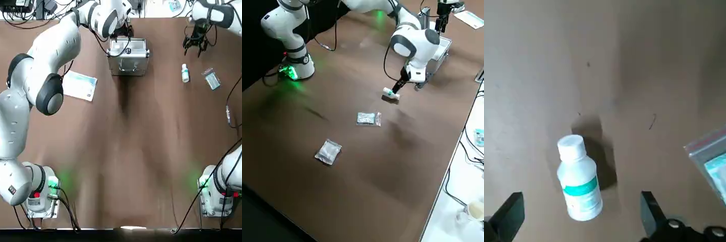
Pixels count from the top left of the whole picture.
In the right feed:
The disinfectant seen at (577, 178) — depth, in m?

0.221 m

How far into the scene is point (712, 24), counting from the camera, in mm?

200 mm

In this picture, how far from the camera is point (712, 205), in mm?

294 mm

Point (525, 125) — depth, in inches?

9.4 in

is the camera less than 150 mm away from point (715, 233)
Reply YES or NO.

YES

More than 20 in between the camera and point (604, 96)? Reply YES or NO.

NO

